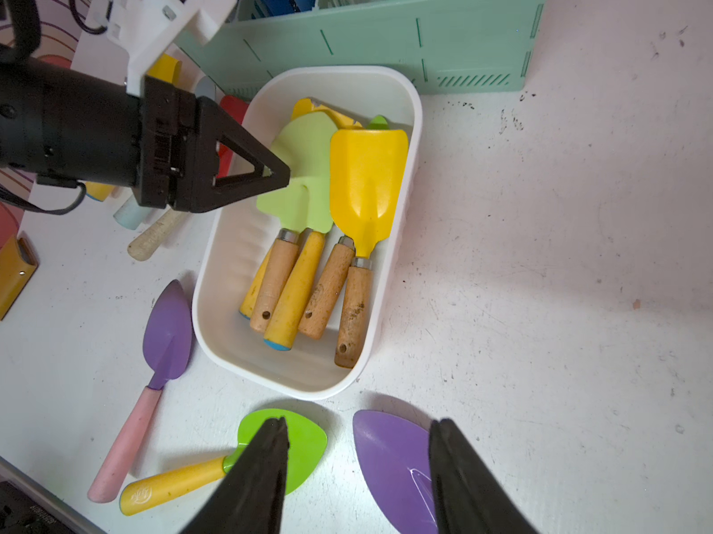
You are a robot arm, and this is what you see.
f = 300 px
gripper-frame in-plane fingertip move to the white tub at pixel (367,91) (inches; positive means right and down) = [0.0, -3.9]
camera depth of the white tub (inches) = 10.4
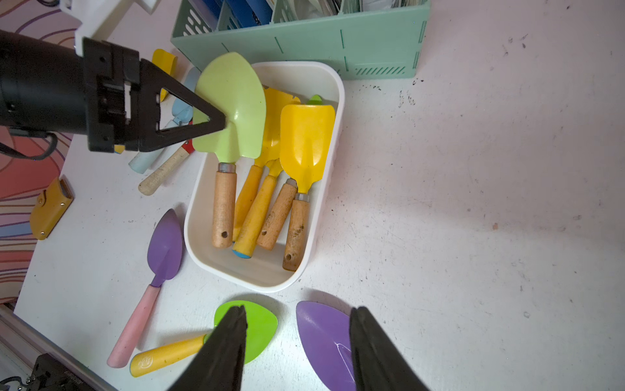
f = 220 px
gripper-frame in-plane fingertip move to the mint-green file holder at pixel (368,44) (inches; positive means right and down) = [2.9, -4.7]
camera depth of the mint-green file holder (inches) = 9.9
